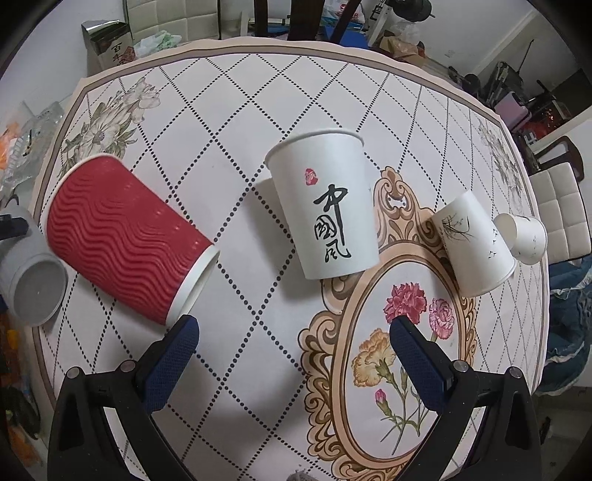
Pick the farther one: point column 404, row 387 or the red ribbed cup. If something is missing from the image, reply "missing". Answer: point column 404, row 387
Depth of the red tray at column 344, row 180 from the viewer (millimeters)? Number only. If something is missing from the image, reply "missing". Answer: missing
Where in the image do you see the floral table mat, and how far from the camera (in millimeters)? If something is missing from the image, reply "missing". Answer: column 259, row 93, 200 mm
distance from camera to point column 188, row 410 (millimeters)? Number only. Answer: 142
